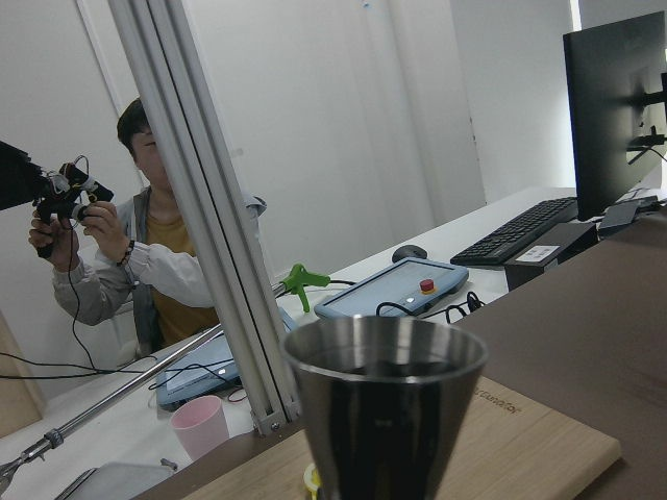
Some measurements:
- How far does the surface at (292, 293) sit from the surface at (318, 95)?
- Approx. 1.80 metres
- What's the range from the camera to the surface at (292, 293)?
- Approx. 1.12 metres
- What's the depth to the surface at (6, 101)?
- Approx. 2.01 metres
